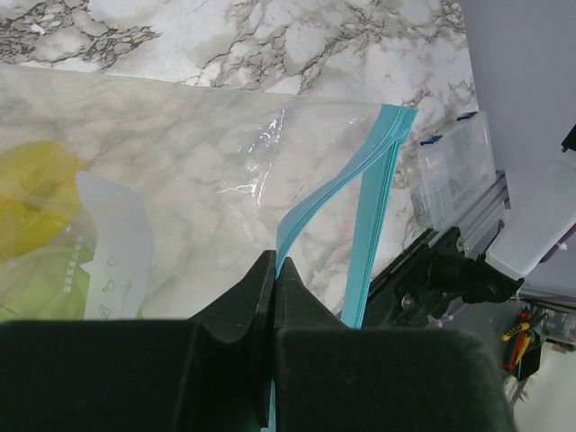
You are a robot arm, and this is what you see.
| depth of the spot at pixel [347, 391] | 29mm |
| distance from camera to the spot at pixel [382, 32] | 495mm |
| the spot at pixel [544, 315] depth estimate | 853mm |
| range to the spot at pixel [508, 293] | 480mm |
